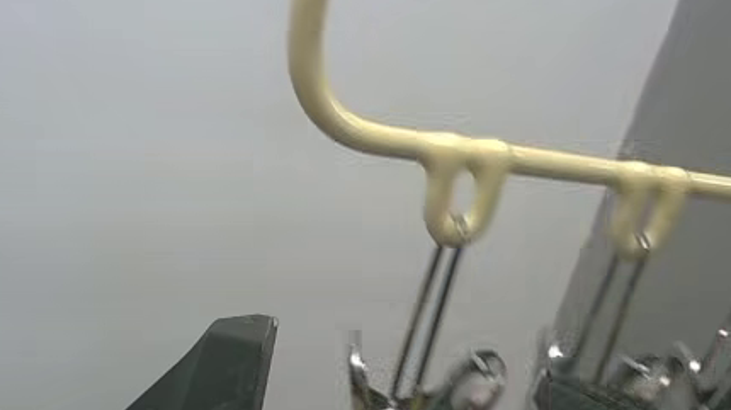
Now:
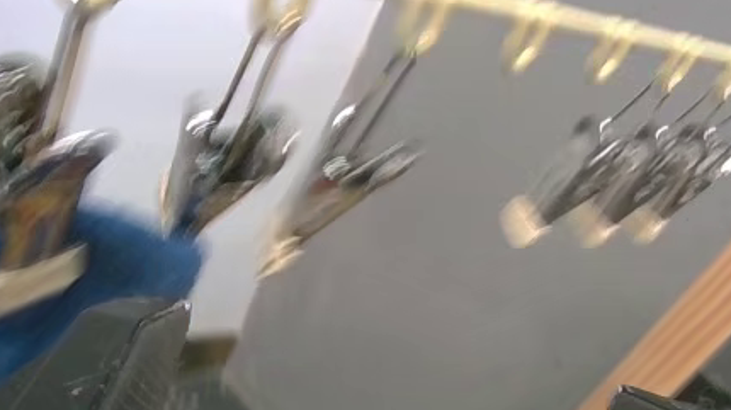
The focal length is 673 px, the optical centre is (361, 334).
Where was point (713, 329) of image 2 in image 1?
out of view
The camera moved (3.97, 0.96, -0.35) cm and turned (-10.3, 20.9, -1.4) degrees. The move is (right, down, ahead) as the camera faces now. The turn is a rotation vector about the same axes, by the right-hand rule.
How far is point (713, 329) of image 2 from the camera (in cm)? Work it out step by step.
Match in image 1: out of view, so can't triangulate
Estimated depth ≈ 52.4 cm
